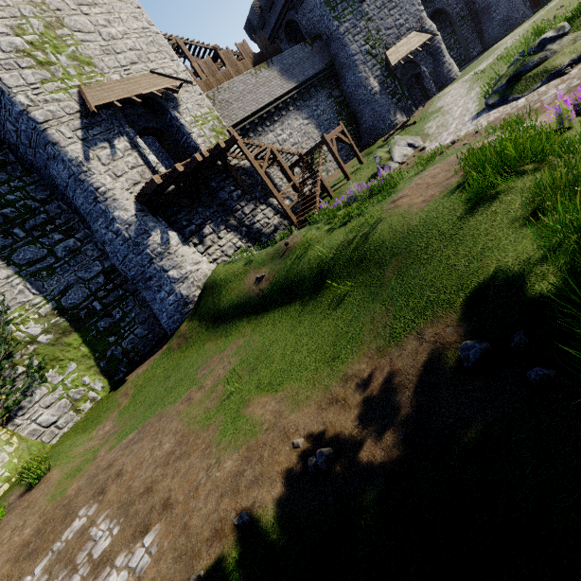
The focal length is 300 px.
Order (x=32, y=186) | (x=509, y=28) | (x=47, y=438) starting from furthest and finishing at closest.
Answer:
(x=509, y=28)
(x=32, y=186)
(x=47, y=438)

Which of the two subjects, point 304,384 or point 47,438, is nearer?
point 304,384

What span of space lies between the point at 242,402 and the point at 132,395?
25.8 feet

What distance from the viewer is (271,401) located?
6261mm

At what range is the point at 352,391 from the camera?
492 cm

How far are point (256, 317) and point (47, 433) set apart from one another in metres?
9.94

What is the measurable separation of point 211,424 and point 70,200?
1265 centimetres

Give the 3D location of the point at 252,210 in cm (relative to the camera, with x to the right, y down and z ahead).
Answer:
(-230, -478, 1816)

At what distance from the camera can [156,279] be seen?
13669mm

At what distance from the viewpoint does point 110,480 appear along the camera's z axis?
723cm

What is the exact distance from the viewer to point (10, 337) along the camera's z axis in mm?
11731

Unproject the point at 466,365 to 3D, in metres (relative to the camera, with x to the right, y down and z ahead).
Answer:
(1.95, 0.83, 3.36)

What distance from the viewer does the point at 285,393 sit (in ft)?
20.4

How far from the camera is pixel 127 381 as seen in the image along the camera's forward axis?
13.4m

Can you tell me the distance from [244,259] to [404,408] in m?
10.6

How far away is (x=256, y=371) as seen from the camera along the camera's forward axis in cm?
778

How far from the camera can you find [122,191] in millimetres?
13366

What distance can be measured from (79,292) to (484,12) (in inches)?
1866

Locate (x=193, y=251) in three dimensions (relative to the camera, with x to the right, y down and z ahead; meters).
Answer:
(-4.79, -1.93, 14.91)

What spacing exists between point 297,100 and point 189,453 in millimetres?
27715

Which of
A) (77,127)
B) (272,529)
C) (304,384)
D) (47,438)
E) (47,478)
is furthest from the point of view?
(77,127)

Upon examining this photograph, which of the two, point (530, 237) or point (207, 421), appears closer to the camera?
point (530, 237)
